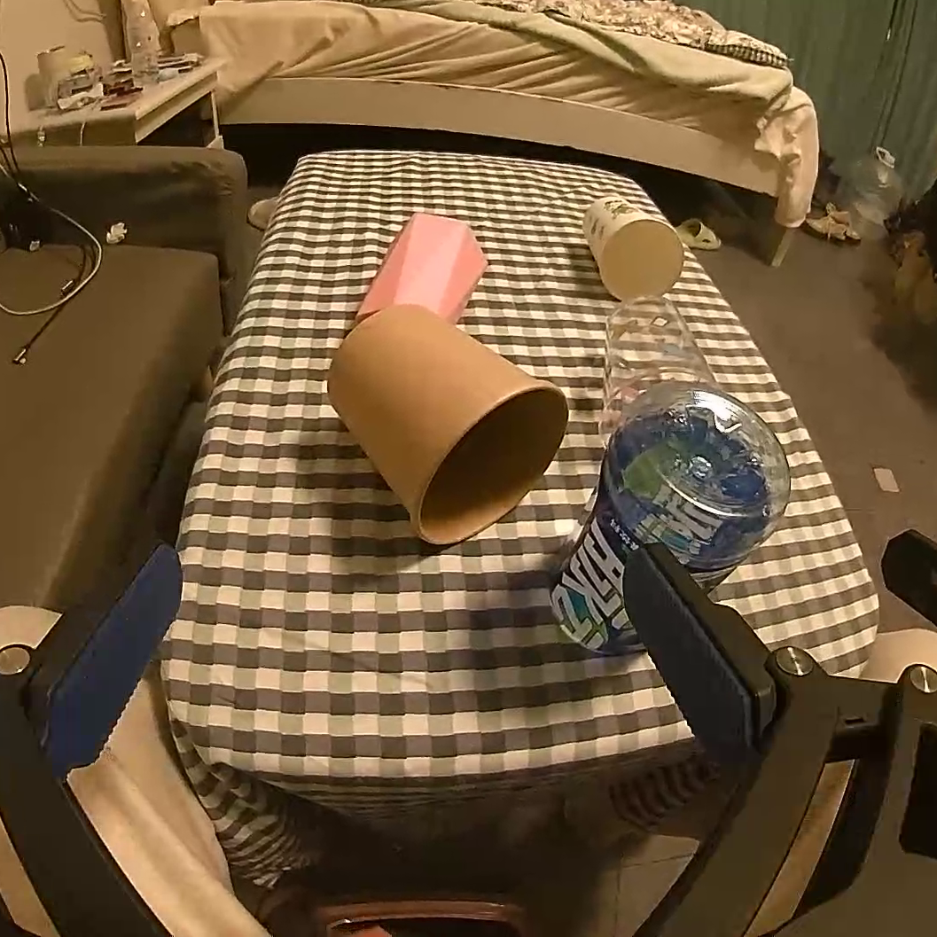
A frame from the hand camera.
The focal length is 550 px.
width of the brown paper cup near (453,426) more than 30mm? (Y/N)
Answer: Y
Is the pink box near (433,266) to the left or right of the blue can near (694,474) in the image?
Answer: left
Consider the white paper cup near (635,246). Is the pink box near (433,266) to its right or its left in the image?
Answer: left
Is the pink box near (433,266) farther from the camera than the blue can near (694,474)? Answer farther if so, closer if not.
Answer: farther
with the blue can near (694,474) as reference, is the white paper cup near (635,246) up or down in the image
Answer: up
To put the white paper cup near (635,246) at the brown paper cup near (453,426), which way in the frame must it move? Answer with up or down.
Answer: down
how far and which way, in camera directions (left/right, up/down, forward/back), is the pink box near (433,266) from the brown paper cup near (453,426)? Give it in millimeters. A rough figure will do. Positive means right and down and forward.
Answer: +0, -88, +117
